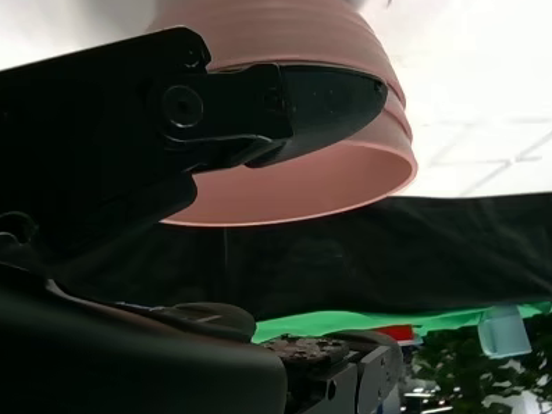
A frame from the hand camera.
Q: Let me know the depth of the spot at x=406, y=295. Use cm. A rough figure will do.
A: 90
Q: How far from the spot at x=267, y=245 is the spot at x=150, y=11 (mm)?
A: 625
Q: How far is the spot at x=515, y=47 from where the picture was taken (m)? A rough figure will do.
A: 0.32
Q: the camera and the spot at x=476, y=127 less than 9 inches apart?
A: No
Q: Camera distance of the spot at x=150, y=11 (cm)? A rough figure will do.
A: 25
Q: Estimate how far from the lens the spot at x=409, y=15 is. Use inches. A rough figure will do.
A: 11
